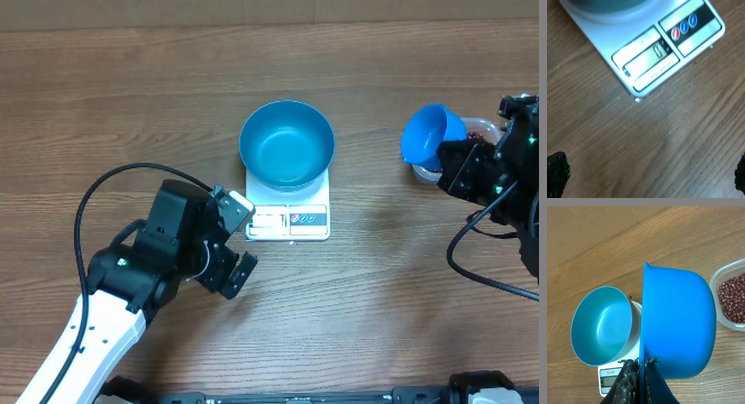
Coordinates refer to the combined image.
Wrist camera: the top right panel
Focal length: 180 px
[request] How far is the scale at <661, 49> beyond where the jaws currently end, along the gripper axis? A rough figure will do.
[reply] 6 inches
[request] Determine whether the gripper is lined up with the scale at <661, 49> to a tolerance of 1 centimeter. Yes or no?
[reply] no
